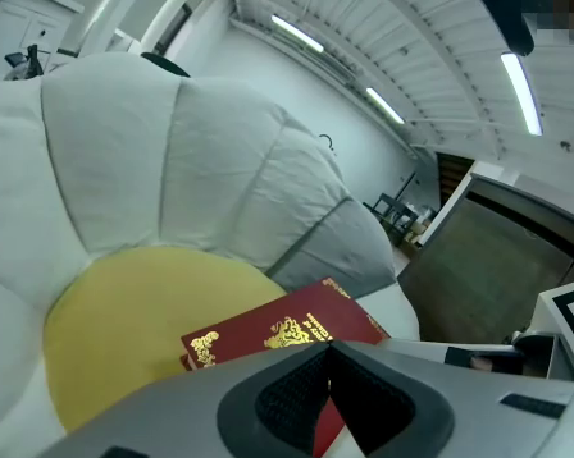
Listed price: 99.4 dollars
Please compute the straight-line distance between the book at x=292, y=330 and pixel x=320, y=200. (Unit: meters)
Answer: 0.302 m.
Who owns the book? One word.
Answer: Unknown
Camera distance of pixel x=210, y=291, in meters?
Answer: 0.291 m.
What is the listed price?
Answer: The listed price is 99.4 dollars.
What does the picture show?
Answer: A gripper is close to a dark red book with gold decoration, resting on a white, petal-shaped cushioned seat with a yellow center in a room with a white ceiling and strip lights.
